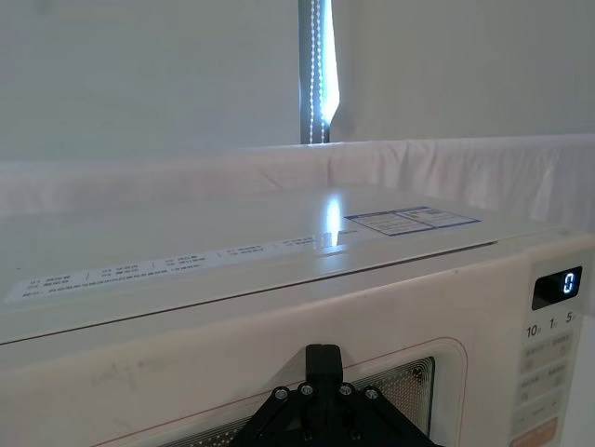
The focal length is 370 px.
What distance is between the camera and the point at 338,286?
18.7cm

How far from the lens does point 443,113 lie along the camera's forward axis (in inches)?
34.08

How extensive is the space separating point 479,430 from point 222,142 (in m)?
0.608

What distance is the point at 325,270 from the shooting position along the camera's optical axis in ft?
0.678

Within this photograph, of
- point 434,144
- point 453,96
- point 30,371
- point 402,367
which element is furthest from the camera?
point 453,96

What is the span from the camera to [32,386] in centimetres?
14.2

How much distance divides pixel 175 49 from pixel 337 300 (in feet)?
2.024

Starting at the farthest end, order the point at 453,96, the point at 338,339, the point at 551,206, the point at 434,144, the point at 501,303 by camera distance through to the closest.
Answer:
the point at 453,96 → the point at 551,206 → the point at 434,144 → the point at 501,303 → the point at 338,339

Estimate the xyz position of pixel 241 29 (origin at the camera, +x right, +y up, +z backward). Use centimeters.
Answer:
(-10.8, 35.7, -67.1)

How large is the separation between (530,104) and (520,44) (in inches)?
5.76

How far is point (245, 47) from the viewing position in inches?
26.83

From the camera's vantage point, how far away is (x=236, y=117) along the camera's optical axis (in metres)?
0.705

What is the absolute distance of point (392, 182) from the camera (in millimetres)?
585

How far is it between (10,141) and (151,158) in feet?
1.031

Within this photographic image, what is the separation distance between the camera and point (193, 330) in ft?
0.527

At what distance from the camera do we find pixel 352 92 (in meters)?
0.786

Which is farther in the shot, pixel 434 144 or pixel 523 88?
pixel 523 88

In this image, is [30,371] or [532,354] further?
[532,354]

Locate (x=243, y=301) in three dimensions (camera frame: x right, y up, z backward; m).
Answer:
(-0.027, -0.037, -0.177)

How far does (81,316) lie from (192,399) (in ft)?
0.213

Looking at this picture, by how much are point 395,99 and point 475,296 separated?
2.285 feet

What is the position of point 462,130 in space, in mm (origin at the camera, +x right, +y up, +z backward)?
(391, 225, -885)

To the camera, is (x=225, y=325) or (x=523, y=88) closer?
(x=225, y=325)
